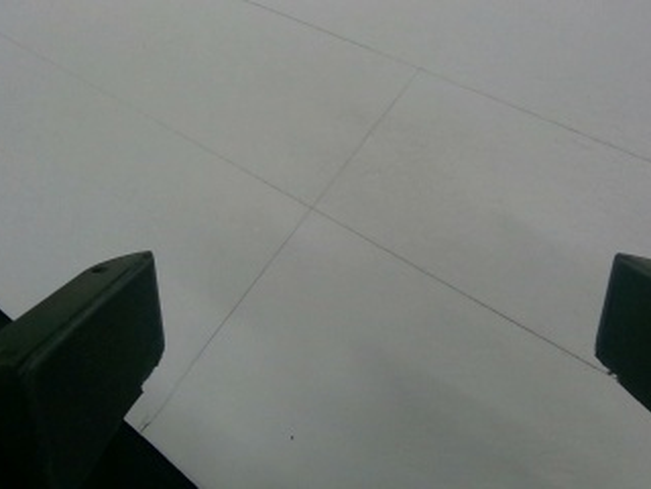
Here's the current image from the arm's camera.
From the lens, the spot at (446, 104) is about 8 inches away.
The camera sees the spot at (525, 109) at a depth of 8 inches.
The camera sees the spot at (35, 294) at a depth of 8 inches.
